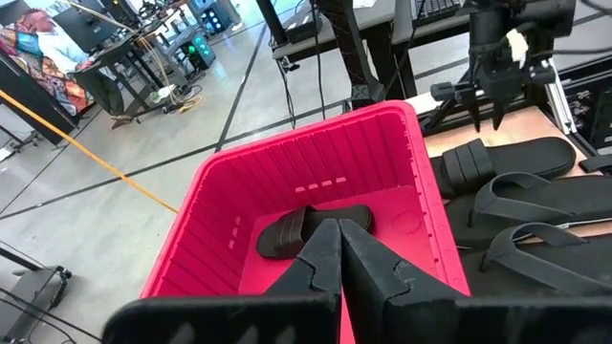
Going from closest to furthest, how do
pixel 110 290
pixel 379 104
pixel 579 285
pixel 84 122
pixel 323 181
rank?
1. pixel 579 285
2. pixel 379 104
3. pixel 323 181
4. pixel 110 290
5. pixel 84 122

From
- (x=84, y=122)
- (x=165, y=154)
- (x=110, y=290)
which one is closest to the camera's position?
(x=110, y=290)

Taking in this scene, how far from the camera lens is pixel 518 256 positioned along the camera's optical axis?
424 mm

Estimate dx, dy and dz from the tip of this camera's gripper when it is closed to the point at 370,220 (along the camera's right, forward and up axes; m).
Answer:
(0.111, 0.494, -0.068)

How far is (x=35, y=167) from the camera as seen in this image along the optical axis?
4.914 metres

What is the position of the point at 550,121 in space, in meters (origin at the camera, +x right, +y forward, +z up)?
(0.499, 0.631, 0.110)

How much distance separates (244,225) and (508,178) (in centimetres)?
54.2

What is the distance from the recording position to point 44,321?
2129mm

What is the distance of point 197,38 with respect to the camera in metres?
4.737

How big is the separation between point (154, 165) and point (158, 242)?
1239mm

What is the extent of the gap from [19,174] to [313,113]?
207.18 inches

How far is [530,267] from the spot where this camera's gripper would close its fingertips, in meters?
0.435

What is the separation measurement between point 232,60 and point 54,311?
3806 millimetres

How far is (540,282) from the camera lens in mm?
409

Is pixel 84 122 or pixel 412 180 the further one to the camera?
pixel 84 122

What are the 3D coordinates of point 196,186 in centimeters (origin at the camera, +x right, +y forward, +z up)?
(-21.9, 60.5, -2.2)

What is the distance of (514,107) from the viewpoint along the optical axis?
68.8cm

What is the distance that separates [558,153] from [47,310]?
9.960 feet

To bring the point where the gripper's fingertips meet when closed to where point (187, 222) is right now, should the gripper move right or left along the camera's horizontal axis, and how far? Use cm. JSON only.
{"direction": "left", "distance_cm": 22.7}

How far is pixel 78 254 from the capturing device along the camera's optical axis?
2.664m

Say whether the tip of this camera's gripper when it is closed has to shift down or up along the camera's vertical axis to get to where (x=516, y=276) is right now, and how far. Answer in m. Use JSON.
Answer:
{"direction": "down", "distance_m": 0.129}

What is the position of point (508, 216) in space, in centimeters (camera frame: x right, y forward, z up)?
(30.9, 47.4, -6.4)

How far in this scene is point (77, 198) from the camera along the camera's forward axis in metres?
3.500

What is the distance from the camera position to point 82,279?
239.8 cm

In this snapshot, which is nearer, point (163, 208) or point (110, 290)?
point (110, 290)

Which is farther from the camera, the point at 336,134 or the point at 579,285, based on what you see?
the point at 336,134

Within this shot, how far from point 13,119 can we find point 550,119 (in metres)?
6.889
